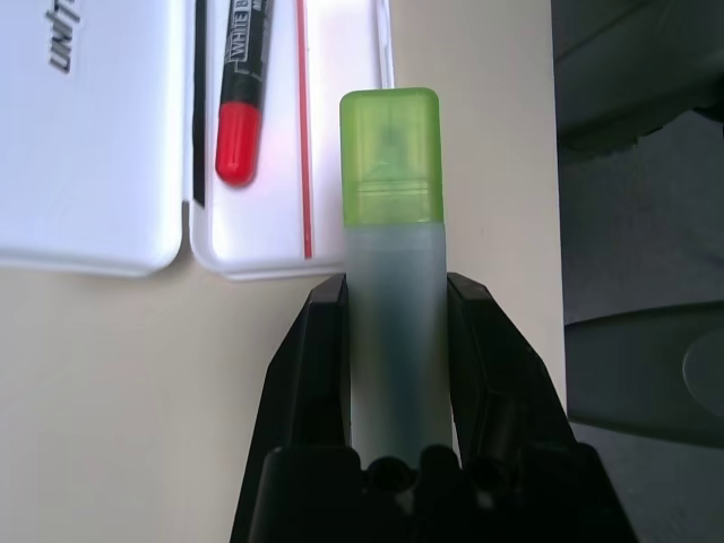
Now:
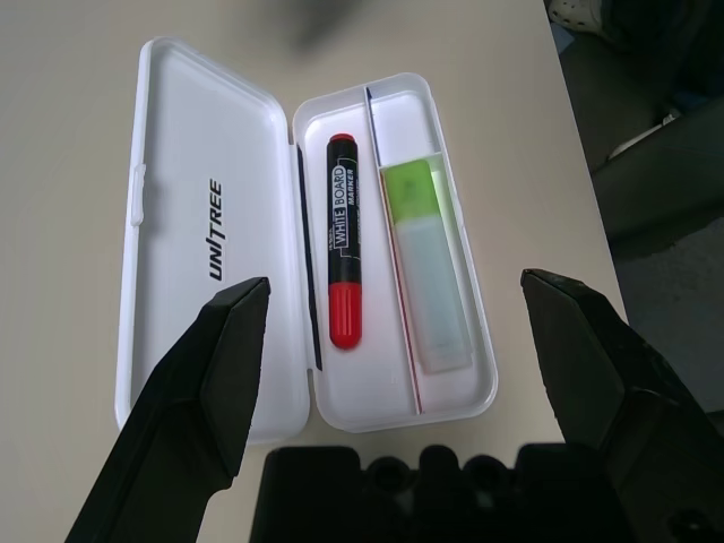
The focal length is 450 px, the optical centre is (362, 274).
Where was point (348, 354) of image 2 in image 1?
[237, 192]
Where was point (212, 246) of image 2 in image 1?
[56, 25]
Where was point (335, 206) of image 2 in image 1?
[236, 8]
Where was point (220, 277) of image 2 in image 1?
[66, 69]
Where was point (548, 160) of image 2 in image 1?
out of view
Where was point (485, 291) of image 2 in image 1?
hidden
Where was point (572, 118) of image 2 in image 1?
out of view
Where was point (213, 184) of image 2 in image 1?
out of view
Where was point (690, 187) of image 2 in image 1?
[668, 69]
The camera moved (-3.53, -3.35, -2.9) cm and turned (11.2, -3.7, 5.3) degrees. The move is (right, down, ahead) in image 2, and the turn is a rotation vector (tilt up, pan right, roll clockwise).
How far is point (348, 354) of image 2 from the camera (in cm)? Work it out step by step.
Same point in image 1: (237, 192)
Lens distortion: small
Without the rotation = (237, 192) rotated by (-11.2, 3.7, -5.3) degrees = (267, 292)
Parallax in x = 267 - 348 = -81 px
Pixels from centre = 267 - 362 = -95 px
Depth = (focal length * move right - pixels from centre * move ahead) / parallax = (450 * (-3.53) - (-95) * (-2.9)) / (-81) = (-1588.5 - 275.5) / (-81) = -1864 / (-81) = 23.0 cm
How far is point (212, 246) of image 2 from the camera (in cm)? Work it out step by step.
Same point in image 1: (56, 25)
Lens distortion: small
Without the rotation = (56, 25) rotated by (-11.2, 3.7, -5.3) degrees = (102, 161)
Parallax in x = 102 - 212 = -110 px
Pixels from centre = 102 - 362 = -260 px
Depth = (focal length * move right - pixels from centre * move ahead) / parallax = (450 * (-3.53) - (-260) * (-2.9)) / (-110) = (-1588.5 - 754) / (-110) = -2342.5 / (-110) = 21.3 cm
